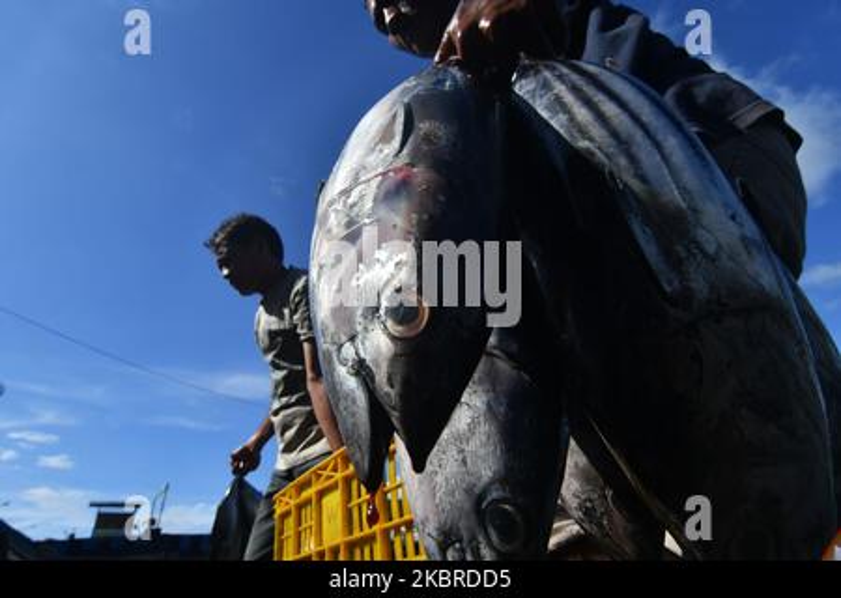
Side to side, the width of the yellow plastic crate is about 1.1 ft.
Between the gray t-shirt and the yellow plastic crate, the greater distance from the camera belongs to the gray t-shirt.
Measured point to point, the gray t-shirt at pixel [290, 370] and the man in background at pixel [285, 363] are 0.1 ft apart.
